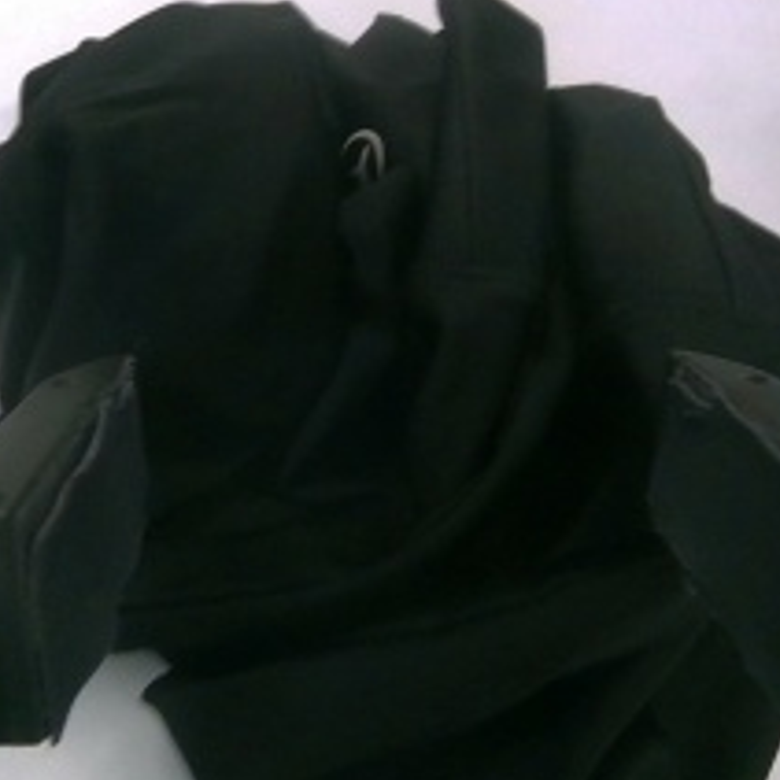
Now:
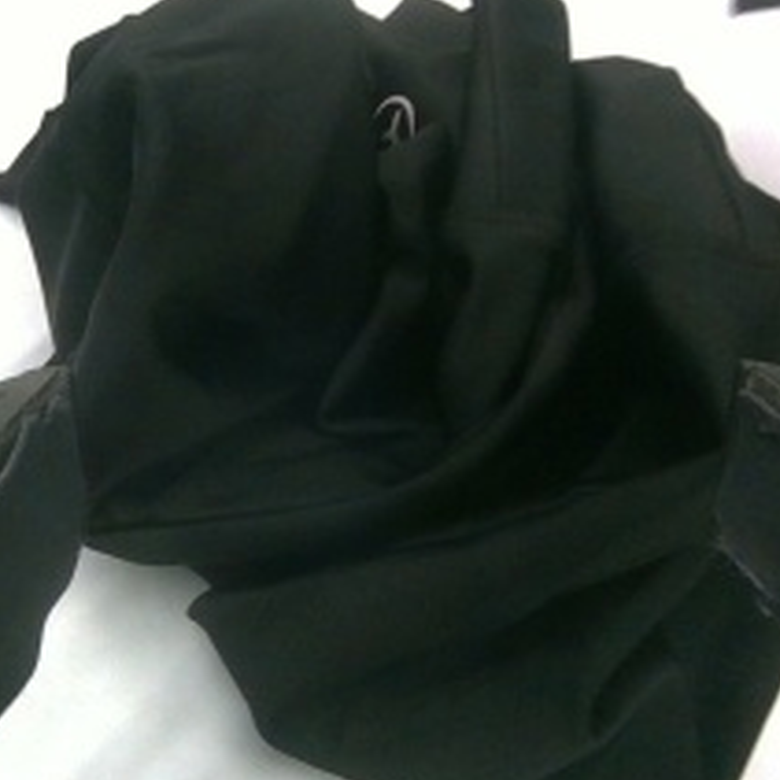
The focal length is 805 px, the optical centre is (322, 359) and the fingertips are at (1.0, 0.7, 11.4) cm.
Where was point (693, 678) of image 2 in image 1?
[682, 758]
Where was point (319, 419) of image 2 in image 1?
[281, 486]
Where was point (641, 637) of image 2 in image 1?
[625, 725]
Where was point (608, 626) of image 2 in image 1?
[589, 716]
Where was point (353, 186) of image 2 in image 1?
[313, 239]
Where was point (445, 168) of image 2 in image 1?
[412, 218]
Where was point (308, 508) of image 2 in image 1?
[264, 593]
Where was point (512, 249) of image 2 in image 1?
[483, 307]
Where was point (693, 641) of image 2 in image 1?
[675, 725]
